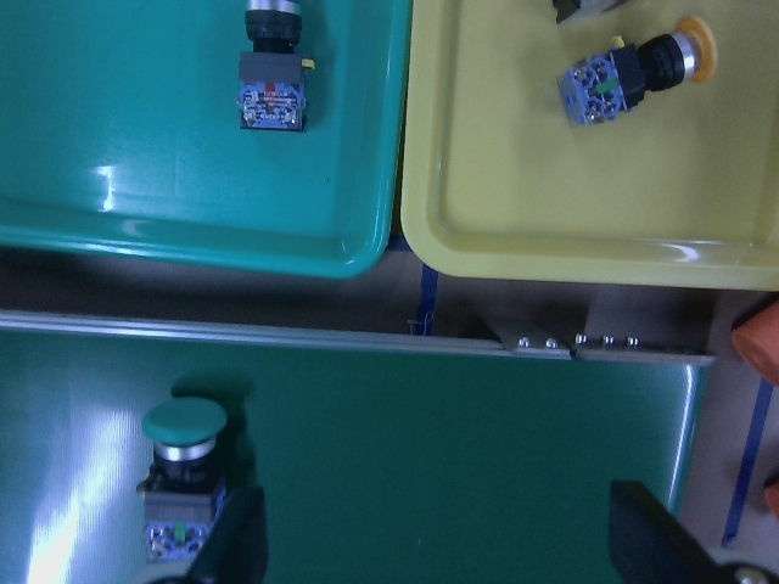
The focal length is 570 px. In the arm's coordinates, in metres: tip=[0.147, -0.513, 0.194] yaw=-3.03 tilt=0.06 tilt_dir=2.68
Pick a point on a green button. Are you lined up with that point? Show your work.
Green button: pixel (183, 420)
Spot straight below the gripper: (402, 369)
Error right in the image ≈ -0.108 m
Error up in the image ≈ -0.019 m
Image right, in the arm's axes = (cos(yaw), sin(yaw)) = (cos(-3.03), sin(-3.03)) = (-0.994, -0.111)
Image up, in the arm's axes = (-sin(yaw), cos(yaw)) = (0.111, -0.994)
Move = error right × image right + error up × image up = -0.108 × (-0.994, -0.111) + (-0.019) × (0.111, -0.994) = (0.105, 0.031) m
New position = tip + move = (0.147, -0.513) + (0.105, 0.031) = (0.252, -0.482) m
Distance to move = √(0.105² + 0.031²) = 0.109 m
Lined up (within 0.02 m)? 0.109 ≥ 0.02, so no
